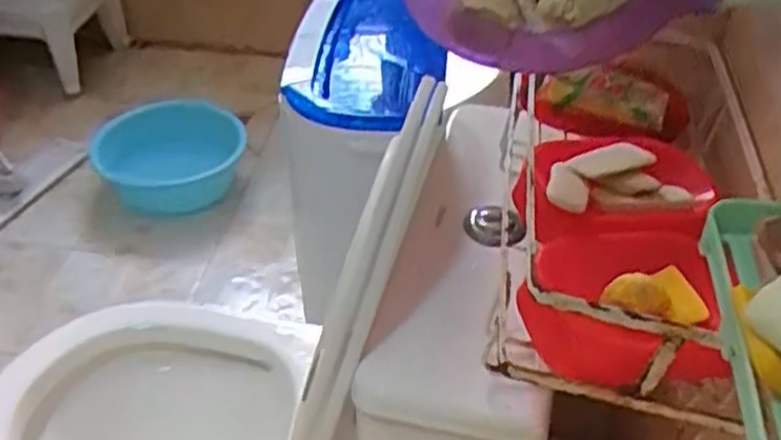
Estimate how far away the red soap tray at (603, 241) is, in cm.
49.5
